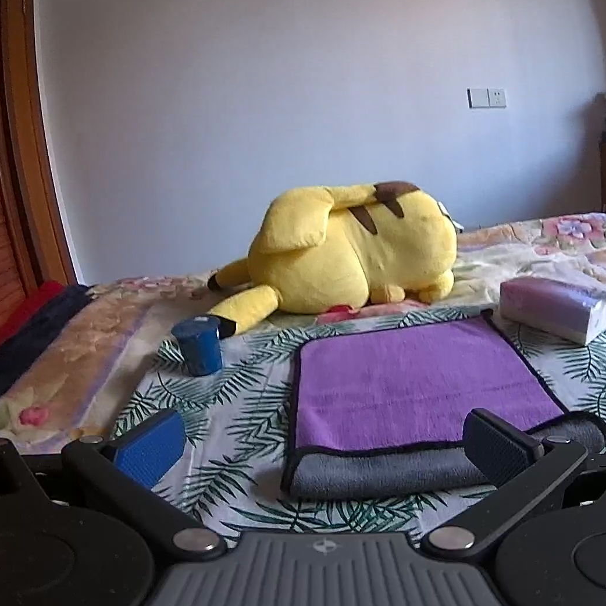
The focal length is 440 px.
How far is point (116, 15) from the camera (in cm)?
141.0
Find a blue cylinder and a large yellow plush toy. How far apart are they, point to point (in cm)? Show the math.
Blue cylinder: at (198, 335), depth ≈ 56.0 cm
Large yellow plush toy: at (353, 246), depth ≈ 77.7 cm
Gap in the image plane ≈ 26.4 cm
Depth gap = 77.7 - 56.0 = 21.7 cm
Distance = sqrt(gap in the image plane^2 + depth gap^2) = sqrt(26.4^2 + 21.7^2) = 34.2 cm
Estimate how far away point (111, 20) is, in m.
1.42
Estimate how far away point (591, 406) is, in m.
0.41
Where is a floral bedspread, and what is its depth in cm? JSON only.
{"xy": [75, 391], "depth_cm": 56.9}
